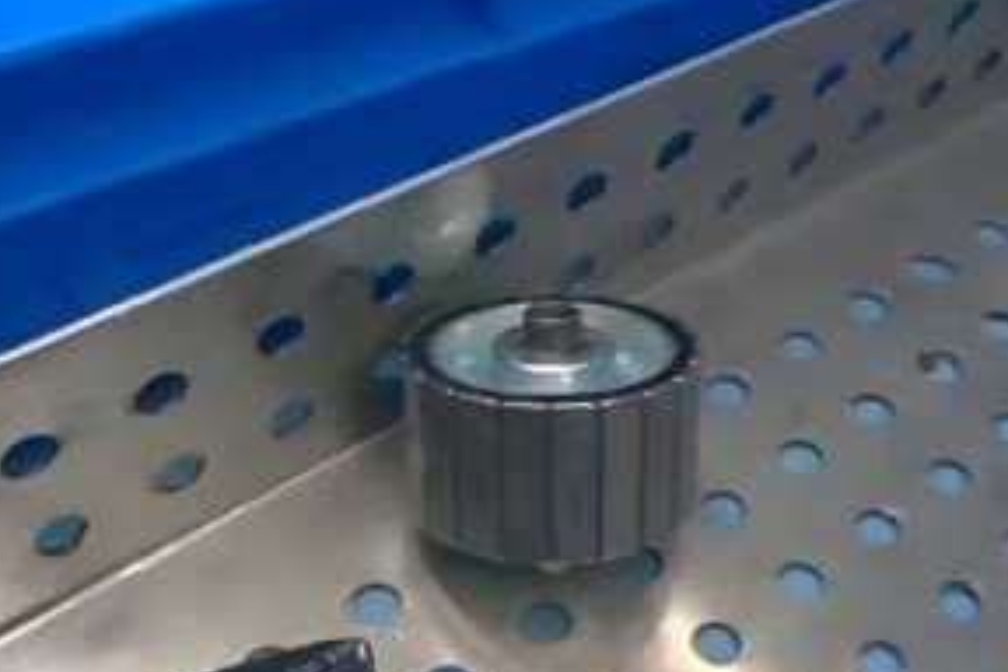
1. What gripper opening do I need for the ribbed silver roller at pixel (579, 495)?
3.6 centimeters.
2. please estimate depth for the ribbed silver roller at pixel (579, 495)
17.2 centimeters.
